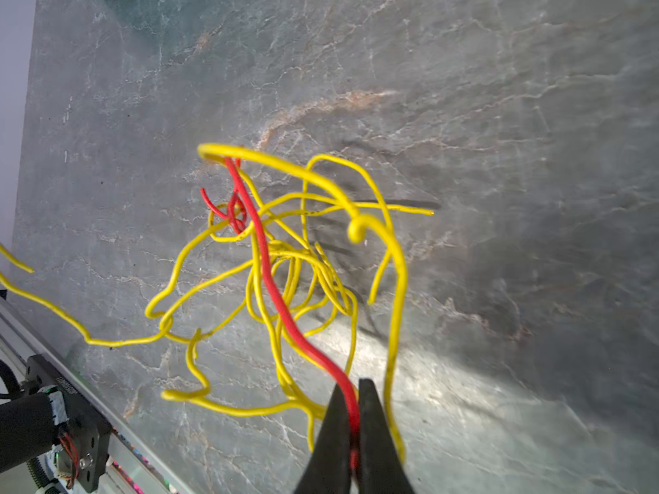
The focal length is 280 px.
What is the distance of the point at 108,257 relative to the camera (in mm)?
320

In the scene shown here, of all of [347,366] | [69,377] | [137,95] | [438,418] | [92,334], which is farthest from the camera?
[69,377]

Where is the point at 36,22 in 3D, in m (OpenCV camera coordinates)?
(-0.430, -0.311, 0.437)

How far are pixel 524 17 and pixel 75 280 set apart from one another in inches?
18.99

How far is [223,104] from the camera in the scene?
0.739ft

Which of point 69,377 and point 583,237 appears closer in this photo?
point 583,237

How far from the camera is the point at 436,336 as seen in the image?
0.462 feet

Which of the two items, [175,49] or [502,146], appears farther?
[175,49]

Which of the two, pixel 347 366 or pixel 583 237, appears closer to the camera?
pixel 583 237

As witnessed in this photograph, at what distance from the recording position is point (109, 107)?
0.32 m

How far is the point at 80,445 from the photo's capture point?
32.5 centimetres

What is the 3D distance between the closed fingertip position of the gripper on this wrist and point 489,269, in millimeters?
86

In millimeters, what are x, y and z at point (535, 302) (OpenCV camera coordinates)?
(93, 23, 118)

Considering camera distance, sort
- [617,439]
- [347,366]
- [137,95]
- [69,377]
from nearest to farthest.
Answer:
[617,439] → [347,366] → [137,95] → [69,377]

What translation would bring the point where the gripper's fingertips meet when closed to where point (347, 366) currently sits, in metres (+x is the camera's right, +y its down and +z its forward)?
(0.004, 0.018, 0.069)

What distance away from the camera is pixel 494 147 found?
0.13 m

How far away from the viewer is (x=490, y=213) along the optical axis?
127 millimetres

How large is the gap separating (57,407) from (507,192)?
0.48 m

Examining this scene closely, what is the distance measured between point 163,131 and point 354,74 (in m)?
0.20

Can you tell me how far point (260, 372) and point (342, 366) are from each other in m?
0.07

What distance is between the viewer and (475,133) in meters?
0.13

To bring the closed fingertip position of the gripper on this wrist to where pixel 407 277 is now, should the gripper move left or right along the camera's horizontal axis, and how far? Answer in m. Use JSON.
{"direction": "right", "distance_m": 0.036}

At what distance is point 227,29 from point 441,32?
17.4 centimetres

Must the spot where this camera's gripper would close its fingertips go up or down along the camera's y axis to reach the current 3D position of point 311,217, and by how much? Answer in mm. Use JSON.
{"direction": "up", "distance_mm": 65}

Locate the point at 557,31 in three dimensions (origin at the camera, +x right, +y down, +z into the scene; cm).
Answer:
(10.2, -9.0, 11.2)

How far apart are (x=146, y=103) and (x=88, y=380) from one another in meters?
0.29

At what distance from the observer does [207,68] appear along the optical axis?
23.5 centimetres
